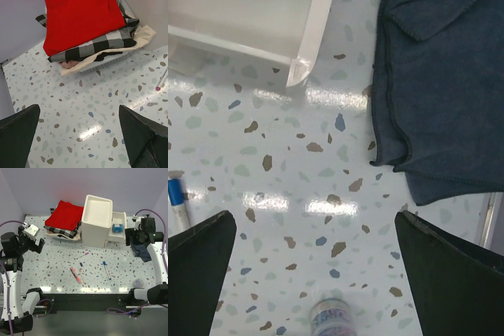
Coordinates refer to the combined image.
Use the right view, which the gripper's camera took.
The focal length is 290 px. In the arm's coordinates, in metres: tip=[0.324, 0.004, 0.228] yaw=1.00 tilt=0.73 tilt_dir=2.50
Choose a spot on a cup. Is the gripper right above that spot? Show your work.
Cup: at (332, 327)
Where the gripper would land: (306, 167)
Error right in the picture ≈ 0.029 m
Error up in the picture ≈ -0.191 m
Picture right, in the arm's axes = (cos(yaw), sin(yaw)) = (cos(1.00), sin(1.00)) = (0.540, 0.841)
Picture up, in the arm's axes = (-sin(yaw), cos(yaw)) = (-0.841, 0.540)
Move = error right × picture right + error up × picture up = 0.029 × (0.540, 0.841) + (-0.191) × (-0.841, 0.540) = (0.176, -0.079) m
Target = tip + move = (0.324, 0.004) + (0.176, -0.079) = (0.500, -0.075) m
Length of the move = √(0.176² + (-0.079)²) = 0.193 m
Lined up (within 0.02 m)? 0.193 ≥ 0.02, so no
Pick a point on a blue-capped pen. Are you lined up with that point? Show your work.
Blue-capped pen: at (176, 199)
Where the gripper would land: (306, 167)
Error right in the picture ≈ -0.158 m
Error up in the picture ≈ -0.036 m
Picture right, in the arm's axes = (cos(yaw), sin(yaw)) = (cos(1.00), sin(1.00)) = (0.540, 0.841)
Picture up, in the arm's axes = (-sin(yaw), cos(yaw)) = (-0.841, 0.540)
Move = error right × picture right + error up × picture up = -0.158 × (0.540, 0.841) + (-0.036) × (-0.841, 0.540) = (-0.055, -0.152) m
Target = tip + move = (0.324, 0.004) + (-0.055, -0.152) = (0.269, -0.148) m
Length of the move = √((-0.055)² + (-0.152)²) = 0.162 m
Lined up (within 0.02 m)? 0.162 ≥ 0.02, so no
